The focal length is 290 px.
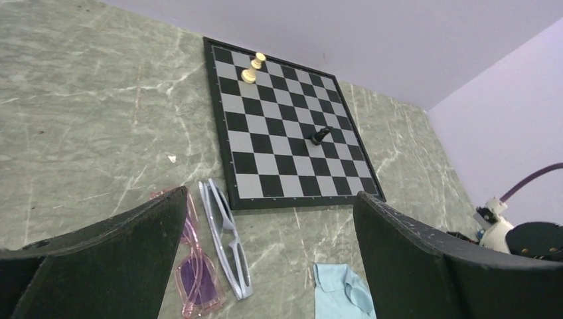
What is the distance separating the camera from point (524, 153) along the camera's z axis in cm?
71.4

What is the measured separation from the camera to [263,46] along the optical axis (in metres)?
0.59

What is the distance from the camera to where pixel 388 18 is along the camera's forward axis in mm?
586

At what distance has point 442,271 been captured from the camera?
0.07 metres

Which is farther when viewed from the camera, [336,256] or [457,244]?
[336,256]

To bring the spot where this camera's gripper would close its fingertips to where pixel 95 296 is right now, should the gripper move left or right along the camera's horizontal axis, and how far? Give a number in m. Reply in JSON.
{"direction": "left", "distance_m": 0.044}

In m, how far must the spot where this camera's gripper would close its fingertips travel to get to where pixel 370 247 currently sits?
0.06

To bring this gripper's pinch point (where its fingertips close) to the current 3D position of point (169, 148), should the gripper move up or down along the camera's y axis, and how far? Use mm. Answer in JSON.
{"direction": "up", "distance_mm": 35}

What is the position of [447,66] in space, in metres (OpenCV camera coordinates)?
(0.445, -0.253, 0.761)

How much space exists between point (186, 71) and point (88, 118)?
0.17 m

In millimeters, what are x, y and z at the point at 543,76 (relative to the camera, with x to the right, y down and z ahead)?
(647, -208, 699)

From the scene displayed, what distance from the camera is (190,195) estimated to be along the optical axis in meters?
0.37

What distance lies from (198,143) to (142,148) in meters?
0.07

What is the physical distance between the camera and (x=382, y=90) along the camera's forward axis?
0.80 meters

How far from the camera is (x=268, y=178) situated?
0.42m

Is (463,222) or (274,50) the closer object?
(274,50)

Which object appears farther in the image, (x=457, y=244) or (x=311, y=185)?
(x=311, y=185)

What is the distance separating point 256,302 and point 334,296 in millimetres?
123

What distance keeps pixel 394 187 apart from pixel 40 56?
0.63 meters

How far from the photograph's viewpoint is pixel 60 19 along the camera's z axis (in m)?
0.39

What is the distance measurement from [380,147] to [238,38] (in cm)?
39.2

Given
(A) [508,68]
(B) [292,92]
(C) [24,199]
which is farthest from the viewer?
(A) [508,68]

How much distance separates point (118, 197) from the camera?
1.050 ft

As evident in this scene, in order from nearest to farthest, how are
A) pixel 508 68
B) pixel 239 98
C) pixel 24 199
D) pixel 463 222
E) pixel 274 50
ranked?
pixel 24 199
pixel 239 98
pixel 274 50
pixel 463 222
pixel 508 68

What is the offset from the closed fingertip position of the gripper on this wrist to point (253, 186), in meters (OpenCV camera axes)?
(-0.032, 0.017, 0.250)

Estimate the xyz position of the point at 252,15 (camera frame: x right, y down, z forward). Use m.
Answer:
(-0.052, -0.267, 0.524)

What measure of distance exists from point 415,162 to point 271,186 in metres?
0.47
